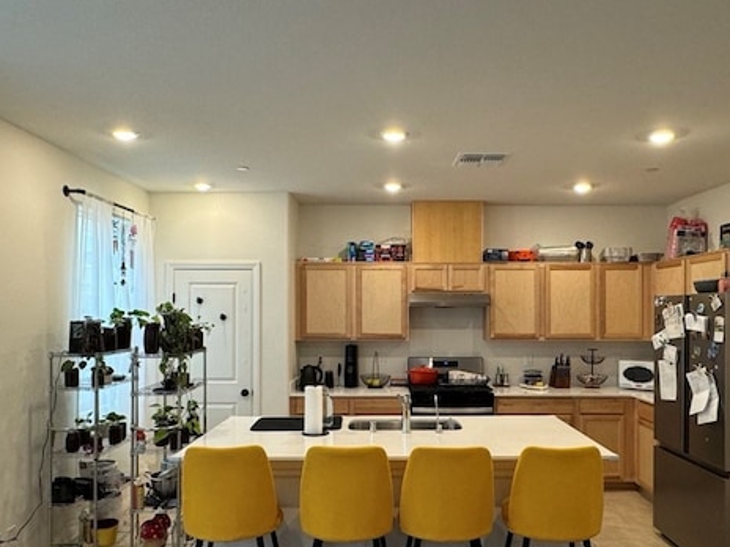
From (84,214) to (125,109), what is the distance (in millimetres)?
1152

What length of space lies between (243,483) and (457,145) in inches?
92.9

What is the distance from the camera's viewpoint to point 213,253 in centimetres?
520

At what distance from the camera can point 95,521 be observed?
3447 mm

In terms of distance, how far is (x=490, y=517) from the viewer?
2.59 meters

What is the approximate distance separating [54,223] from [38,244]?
0.22 m

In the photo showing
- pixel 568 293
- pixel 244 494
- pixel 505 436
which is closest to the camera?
pixel 244 494

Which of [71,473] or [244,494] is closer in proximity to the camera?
[244,494]

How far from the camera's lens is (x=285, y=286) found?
16.9ft

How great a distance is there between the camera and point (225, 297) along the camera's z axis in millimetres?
5173

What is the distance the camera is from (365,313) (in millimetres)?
5463

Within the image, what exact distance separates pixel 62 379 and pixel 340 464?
7.04ft

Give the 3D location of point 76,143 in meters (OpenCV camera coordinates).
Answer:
(-1.83, -0.82, 3.79)

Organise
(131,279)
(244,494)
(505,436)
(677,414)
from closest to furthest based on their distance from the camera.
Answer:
1. (244,494)
2. (505,436)
3. (677,414)
4. (131,279)

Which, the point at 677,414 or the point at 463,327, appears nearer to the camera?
the point at 677,414

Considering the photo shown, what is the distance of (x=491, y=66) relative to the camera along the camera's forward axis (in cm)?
251

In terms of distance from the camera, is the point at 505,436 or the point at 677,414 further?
the point at 677,414

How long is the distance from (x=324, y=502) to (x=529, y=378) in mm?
3522

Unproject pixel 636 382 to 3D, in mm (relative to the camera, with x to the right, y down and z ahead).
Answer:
(2604, 1050, 5361)

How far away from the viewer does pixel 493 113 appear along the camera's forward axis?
10.2ft

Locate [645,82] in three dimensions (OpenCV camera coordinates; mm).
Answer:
(1288, -871, 2641)

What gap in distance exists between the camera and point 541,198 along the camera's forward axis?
5491 millimetres

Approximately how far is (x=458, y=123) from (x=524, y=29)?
42.5 inches
